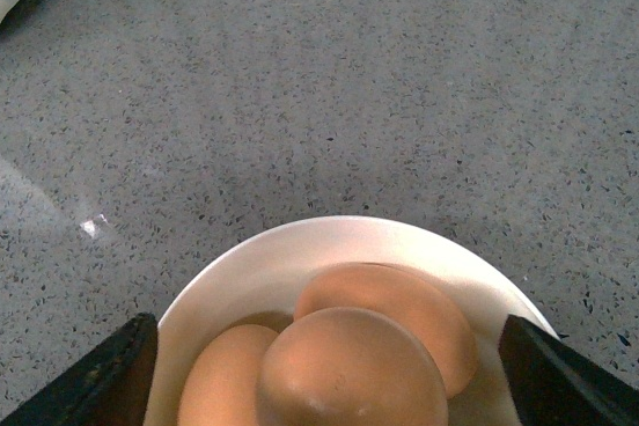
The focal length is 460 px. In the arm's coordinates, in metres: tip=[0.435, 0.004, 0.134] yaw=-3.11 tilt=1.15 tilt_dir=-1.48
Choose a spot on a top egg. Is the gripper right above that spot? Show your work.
Top egg: pixel (353, 398)
Spot straight below the gripper: (320, 329)
Offset right in the picture: about 0.006 m
Offset up in the picture: about -0.017 m
Picture right, in the arm's axes = (cos(yaw), sin(yaw)) = (cos(-3.11), sin(-3.11)) = (-1.000, -0.032)
Picture up, in the arm's axes = (-sin(yaw), cos(yaw)) = (0.032, -1.000)
Move = offset right * picture right + offset up * picture up = 0.006 * (-1.000, -0.032) + (-0.017) * (0.032, -1.000) = (-0.007, 0.017) m
Target = tip + move = (0.435, 0.004) + (-0.007, 0.017) = (0.428, 0.021) m
Length of the move = sqrt((-0.007)^2 + 0.017^2) = 0.018 m
Lined up (within 0.02 m)? 0.018 < 0.02, so yes
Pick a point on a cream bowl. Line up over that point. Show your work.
Cream bowl: pixel (249, 278)
Spot straight below the gripper: (320, 329)
Offset right in the picture: about -0.022 m
Offset up in the picture: about 0.029 m
Picture right, in the arm's axes = (cos(yaw), sin(yaw)) = (cos(-3.11), sin(-3.11)) = (-1.000, -0.032)
Picture up, in the arm's axes = (-sin(yaw), cos(yaw)) = (0.032, -1.000)
Move = offset right * picture right + offset up * picture up = -0.022 * (-1.000, -0.032) + 0.029 * (0.032, -1.000) = (0.023, -0.028) m
Target = tip + move = (0.435, 0.004) + (0.023, -0.028) = (0.458, -0.024) m
Length of the move = sqrt(0.023^2 + (-0.028)^2) = 0.036 m
Lined up before moving (within 0.02 m)? 0.036 >= 0.02, so no
